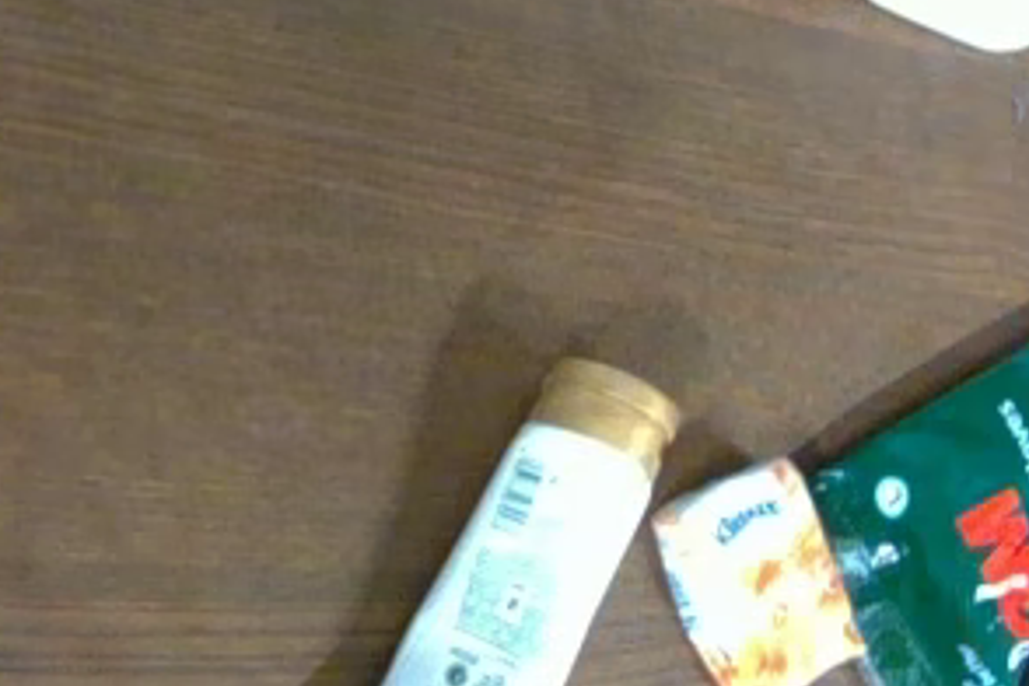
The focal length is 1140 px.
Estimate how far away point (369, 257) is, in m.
0.401
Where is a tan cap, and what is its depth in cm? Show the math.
Location: (603, 404)
Endpoints: (546, 379), (668, 438)
Size in pixels = √((668 − 546)² + (438 − 379)²) = 136 px
True size ≈ 4.5 cm
Distance = focal length × true size ÷ size in pixels = 1140 × 4.5 ÷ 136 = 37.7 cm
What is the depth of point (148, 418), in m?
0.370
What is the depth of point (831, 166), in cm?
46.9
